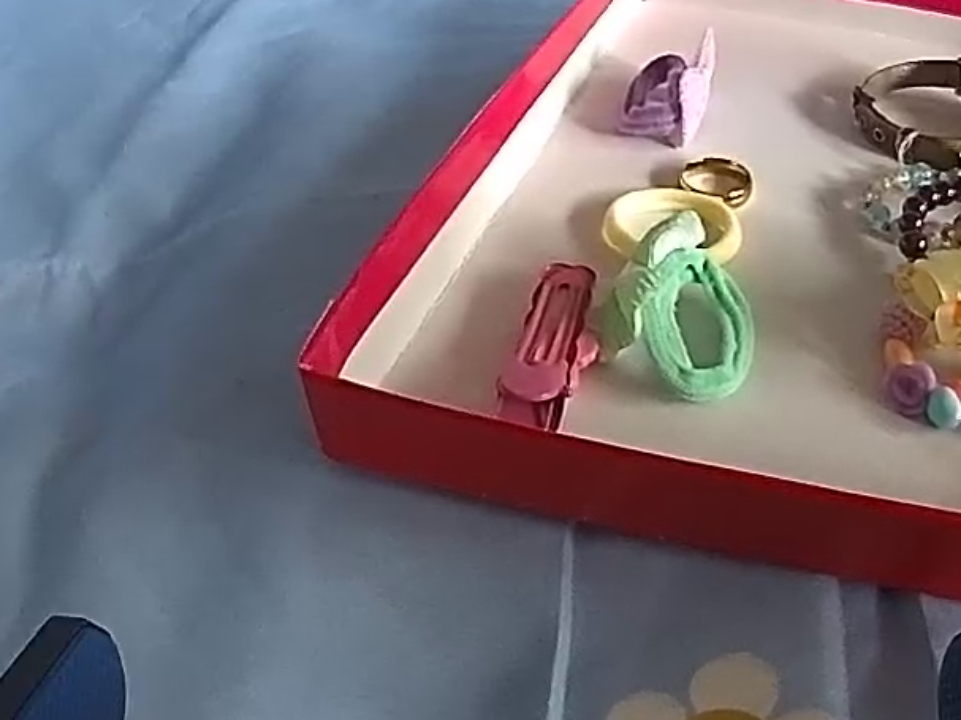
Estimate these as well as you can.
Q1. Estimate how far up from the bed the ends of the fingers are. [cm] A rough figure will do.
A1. 6cm

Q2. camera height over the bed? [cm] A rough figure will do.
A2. 17cm

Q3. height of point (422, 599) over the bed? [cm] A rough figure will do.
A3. 0cm

